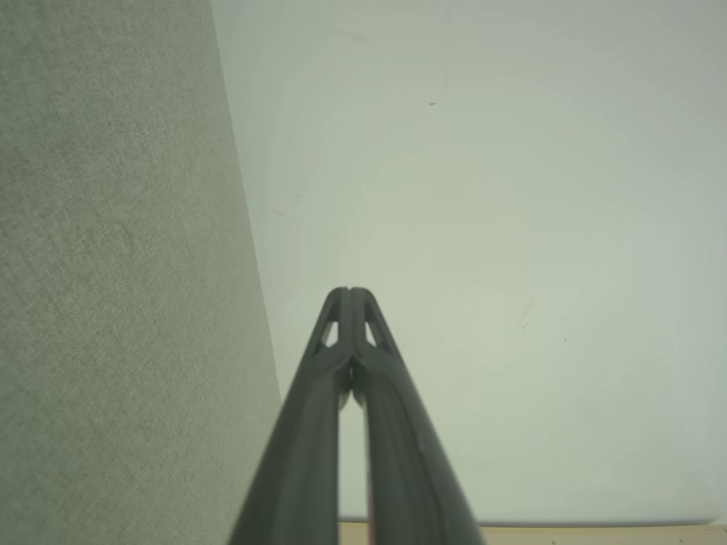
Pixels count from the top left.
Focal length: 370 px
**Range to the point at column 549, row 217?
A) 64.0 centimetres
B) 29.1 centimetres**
A

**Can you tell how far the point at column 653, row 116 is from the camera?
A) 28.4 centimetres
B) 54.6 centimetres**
B

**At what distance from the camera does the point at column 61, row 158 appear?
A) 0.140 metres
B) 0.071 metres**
A

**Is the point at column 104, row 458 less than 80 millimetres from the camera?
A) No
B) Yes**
A

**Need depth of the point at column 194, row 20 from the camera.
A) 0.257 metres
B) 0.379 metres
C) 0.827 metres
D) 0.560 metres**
A

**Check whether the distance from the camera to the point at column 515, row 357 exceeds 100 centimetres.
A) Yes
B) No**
B

